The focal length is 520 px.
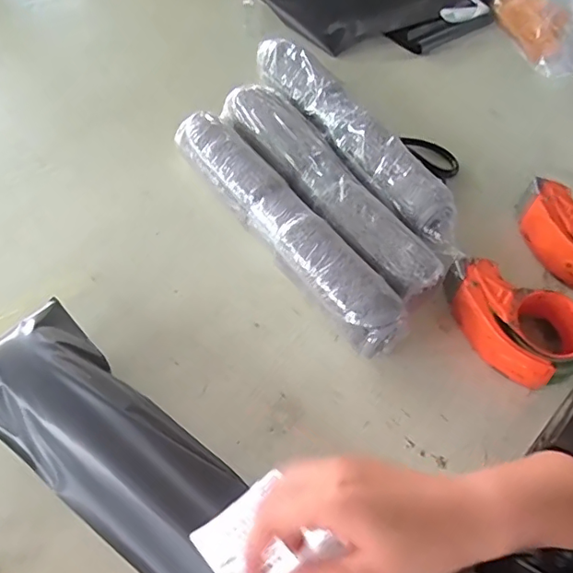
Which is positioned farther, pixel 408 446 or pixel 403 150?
pixel 403 150

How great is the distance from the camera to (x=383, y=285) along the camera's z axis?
0.557 metres

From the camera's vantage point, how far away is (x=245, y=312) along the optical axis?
1.982 ft

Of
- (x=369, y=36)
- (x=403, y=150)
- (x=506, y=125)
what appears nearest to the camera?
(x=403, y=150)

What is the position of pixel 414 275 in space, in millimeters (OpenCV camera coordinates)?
(139, -12, 571)

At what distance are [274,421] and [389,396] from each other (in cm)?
12.3

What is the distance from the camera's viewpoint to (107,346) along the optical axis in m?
0.563

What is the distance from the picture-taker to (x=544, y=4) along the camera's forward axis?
3.204 feet

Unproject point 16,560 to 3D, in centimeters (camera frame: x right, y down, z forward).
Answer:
(-23.1, 23.4, 44.7)

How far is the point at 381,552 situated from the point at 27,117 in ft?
2.447

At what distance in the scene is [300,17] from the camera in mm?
950

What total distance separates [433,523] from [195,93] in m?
0.710

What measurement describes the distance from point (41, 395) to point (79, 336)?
0.084 m

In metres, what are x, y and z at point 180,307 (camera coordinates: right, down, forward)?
(-0.122, 0.024, 0.599)

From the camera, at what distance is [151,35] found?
0.888 metres

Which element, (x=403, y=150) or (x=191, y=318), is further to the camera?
(x=403, y=150)

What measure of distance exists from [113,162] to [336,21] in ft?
1.673

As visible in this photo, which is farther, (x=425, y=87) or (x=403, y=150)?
(x=425, y=87)

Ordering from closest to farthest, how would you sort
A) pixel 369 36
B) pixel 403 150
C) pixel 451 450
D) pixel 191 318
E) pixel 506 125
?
pixel 451 450
pixel 191 318
pixel 403 150
pixel 506 125
pixel 369 36

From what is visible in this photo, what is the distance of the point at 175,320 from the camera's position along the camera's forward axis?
58.9cm

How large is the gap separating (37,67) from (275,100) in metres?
0.401

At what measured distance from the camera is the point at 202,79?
824 mm

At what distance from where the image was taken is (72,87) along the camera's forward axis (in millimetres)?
800
